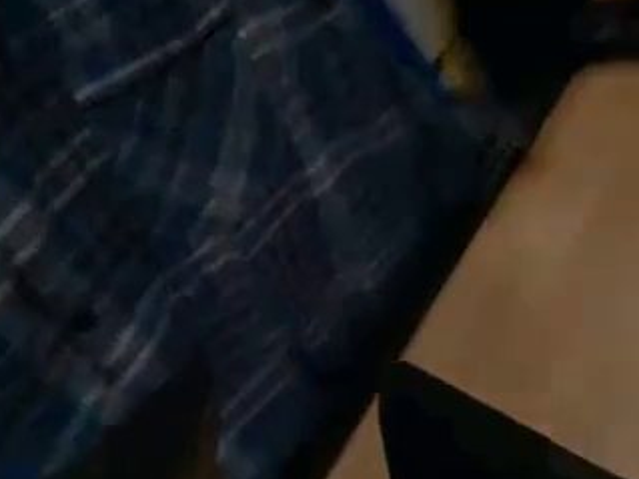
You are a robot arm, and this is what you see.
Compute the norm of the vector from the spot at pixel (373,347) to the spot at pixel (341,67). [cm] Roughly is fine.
23 centimeters

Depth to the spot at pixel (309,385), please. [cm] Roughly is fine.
51 centimeters

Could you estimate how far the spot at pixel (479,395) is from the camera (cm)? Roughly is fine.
49 centimeters

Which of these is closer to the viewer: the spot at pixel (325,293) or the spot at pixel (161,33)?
The spot at pixel (161,33)

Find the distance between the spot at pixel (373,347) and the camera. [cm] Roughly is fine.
55 centimeters

